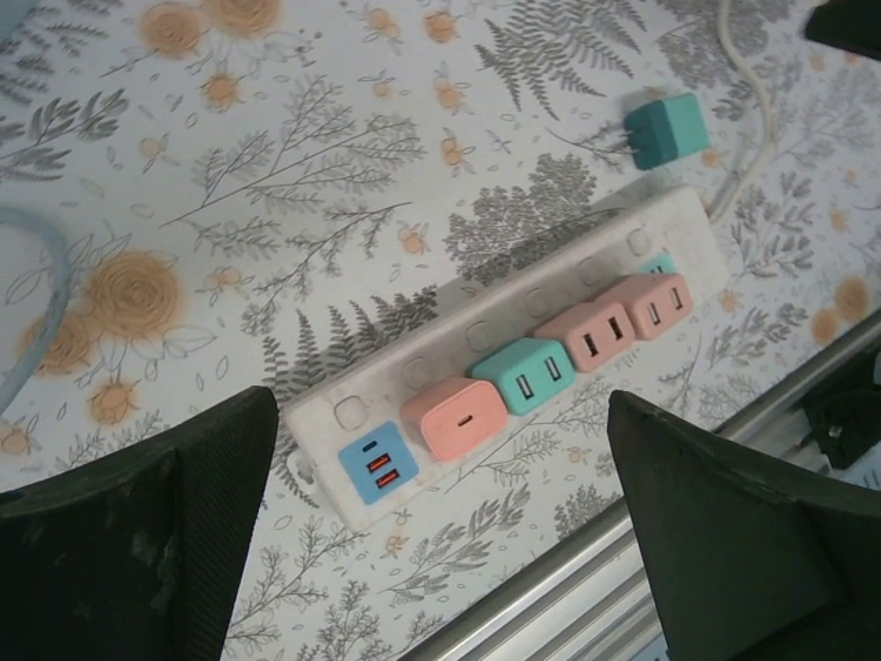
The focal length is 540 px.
direction to move the pink charger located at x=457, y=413 to reach the pink plug located at x=655, y=299, left or right: right
Along the image's vertical axis, the pink plug located at x=655, y=299 is displaced from the pink charger in this direction: up.
Toward the small teal plug located at x=530, y=371, the pink charger located at x=457, y=413 needs a camera-frame move of 36 millimetres right, 20 millimetres up and 9 millimetres forward.
